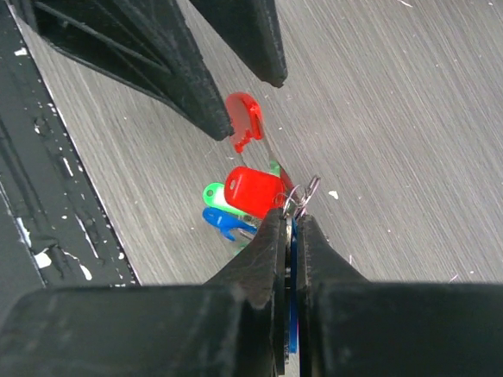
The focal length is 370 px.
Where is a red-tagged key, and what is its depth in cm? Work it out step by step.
Position in the image: (253, 187)
Endpoints: (225, 183), (283, 202)
Apparent size = √((283 − 225)² + (202 − 183)²) = 61 px
Real size ≈ 3.1 cm
Depth = focal length × real size / apparent size = 370 × 3.1 / 61 = 18.8 cm
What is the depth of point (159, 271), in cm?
31.8
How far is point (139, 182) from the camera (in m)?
0.325
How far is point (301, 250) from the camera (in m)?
0.101
